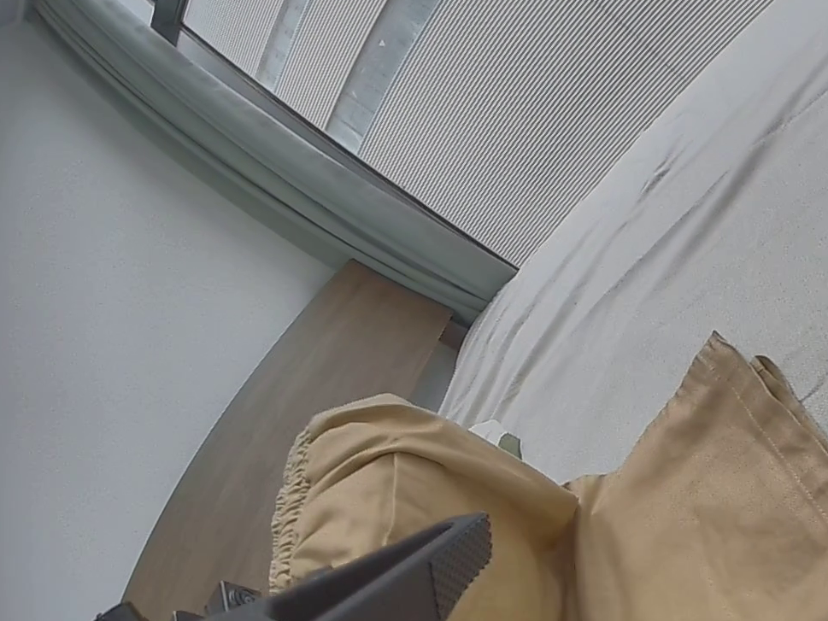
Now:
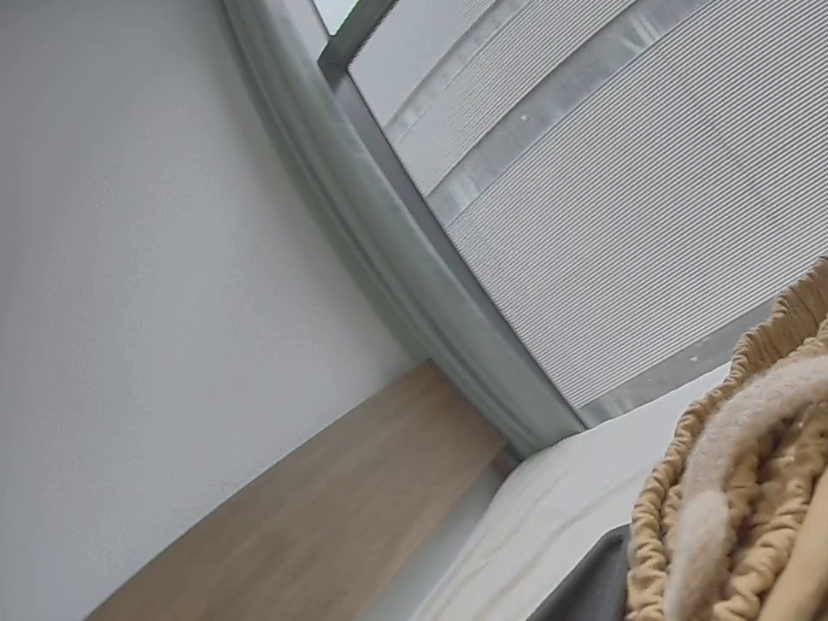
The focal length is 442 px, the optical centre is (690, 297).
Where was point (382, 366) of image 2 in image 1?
[305, 281]
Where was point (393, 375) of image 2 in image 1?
[318, 285]
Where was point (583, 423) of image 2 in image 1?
[517, 265]
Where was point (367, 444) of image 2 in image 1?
[312, 355]
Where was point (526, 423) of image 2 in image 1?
[465, 285]
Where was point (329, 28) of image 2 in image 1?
out of view
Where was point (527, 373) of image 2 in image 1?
[445, 234]
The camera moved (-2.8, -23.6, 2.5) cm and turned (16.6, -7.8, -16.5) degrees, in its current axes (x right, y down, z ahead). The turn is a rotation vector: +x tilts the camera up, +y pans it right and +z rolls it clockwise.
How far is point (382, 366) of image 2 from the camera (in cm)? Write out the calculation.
In image 1: (305, 281)
Lens distortion: too large to triangulate
Depth ≈ 123.7 cm
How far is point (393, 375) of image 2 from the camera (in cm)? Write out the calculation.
In image 1: (318, 285)
Lens distortion: too large to triangulate
Depth ≈ 125.5 cm
